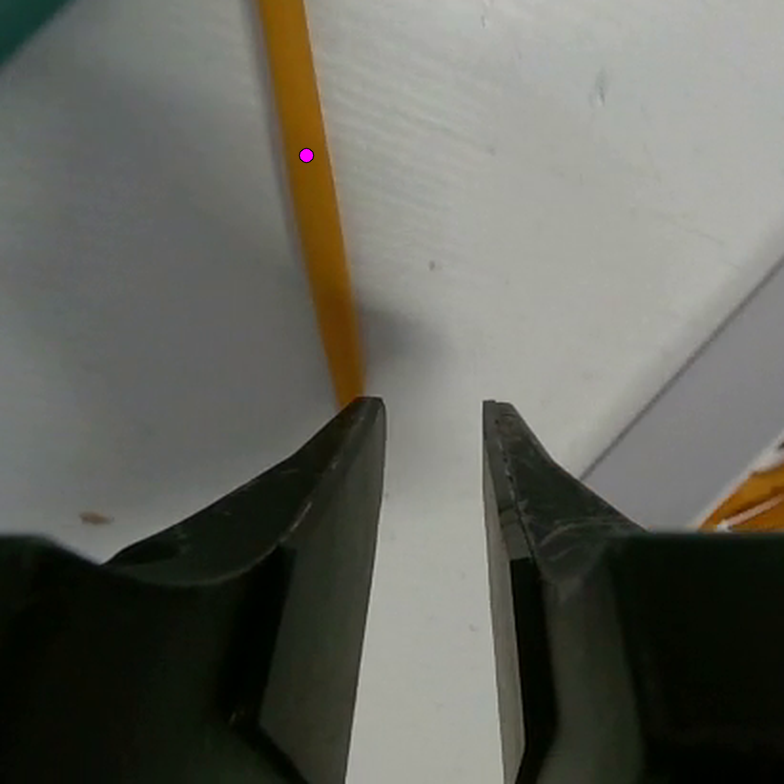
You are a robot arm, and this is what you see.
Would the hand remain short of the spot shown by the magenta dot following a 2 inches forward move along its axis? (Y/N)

N.

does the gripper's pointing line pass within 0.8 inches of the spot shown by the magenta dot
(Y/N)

N.

